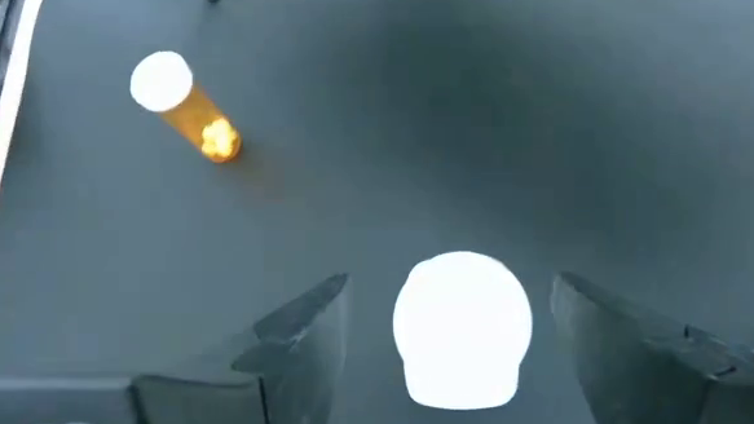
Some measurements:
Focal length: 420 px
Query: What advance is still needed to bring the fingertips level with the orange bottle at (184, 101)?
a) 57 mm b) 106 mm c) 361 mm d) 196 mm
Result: b)
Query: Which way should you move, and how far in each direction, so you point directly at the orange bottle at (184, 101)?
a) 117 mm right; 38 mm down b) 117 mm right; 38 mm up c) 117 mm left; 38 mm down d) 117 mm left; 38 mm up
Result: d)
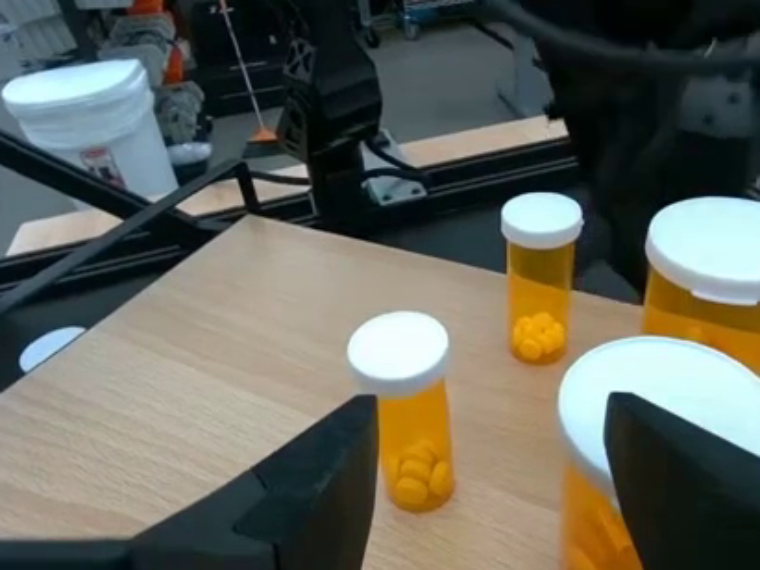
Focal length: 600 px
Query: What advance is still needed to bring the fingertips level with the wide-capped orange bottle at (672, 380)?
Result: 21 mm
